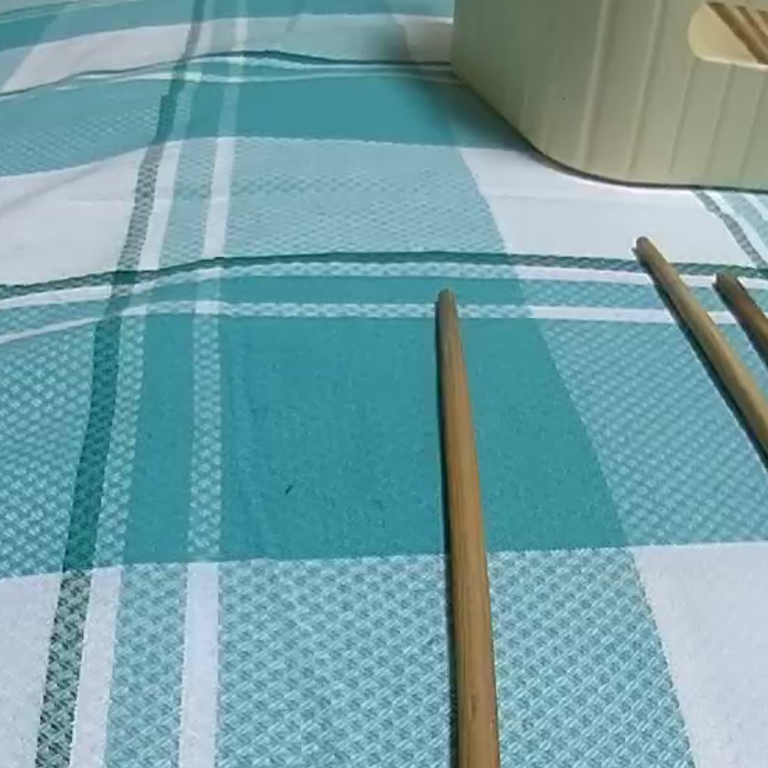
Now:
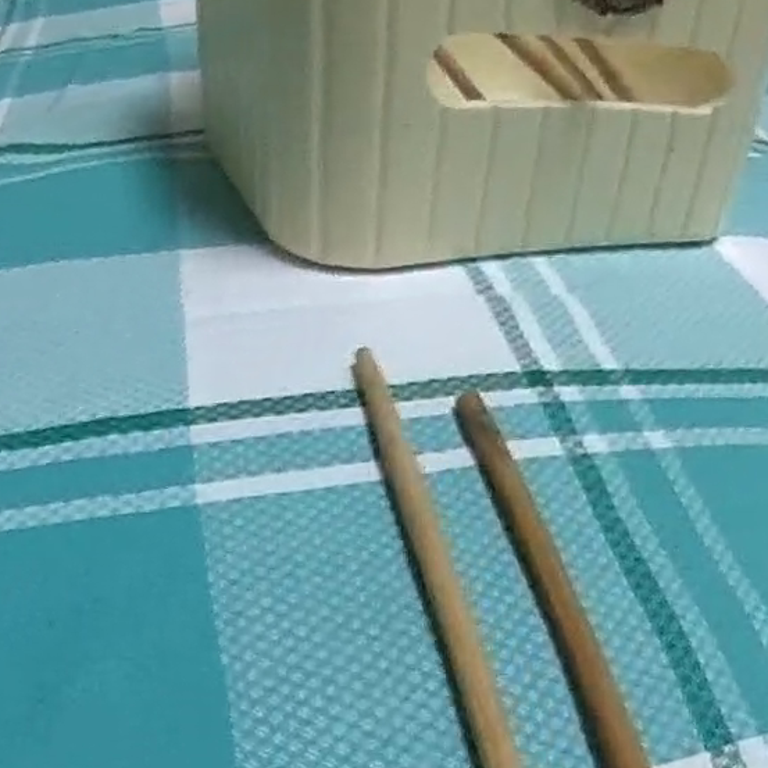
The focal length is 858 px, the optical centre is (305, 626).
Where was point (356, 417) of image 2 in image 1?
[644, 279]
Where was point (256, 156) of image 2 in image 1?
[527, 82]
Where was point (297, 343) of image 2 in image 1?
[582, 223]
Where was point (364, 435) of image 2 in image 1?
[654, 291]
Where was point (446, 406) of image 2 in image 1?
[708, 281]
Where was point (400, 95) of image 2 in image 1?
[666, 46]
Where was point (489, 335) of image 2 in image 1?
[727, 240]
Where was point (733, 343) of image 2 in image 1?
out of view
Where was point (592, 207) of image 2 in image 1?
out of view
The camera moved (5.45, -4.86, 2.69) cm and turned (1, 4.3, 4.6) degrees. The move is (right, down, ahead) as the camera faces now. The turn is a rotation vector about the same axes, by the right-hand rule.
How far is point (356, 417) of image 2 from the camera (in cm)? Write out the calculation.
Same point in image 1: (644, 279)
Lens distortion: too large to triangulate
Depth by eye: about 17.9 cm
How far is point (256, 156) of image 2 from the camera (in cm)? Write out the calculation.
Same point in image 1: (527, 82)
Lens distortion: too large to triangulate
Depth by eye: about 21.4 cm
